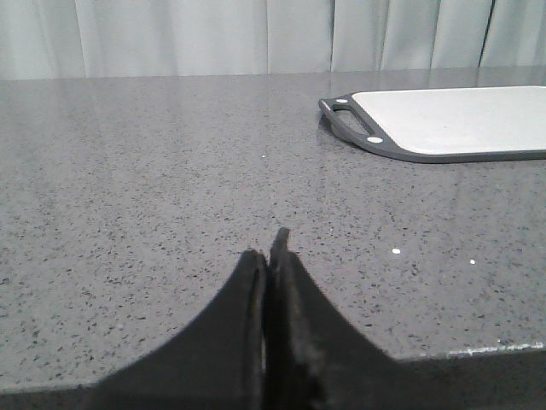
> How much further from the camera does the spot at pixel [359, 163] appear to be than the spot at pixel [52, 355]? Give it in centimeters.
19
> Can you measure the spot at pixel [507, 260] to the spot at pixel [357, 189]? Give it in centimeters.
12
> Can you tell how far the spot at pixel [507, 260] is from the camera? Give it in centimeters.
25
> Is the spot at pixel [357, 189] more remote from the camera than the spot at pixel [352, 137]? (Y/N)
N.
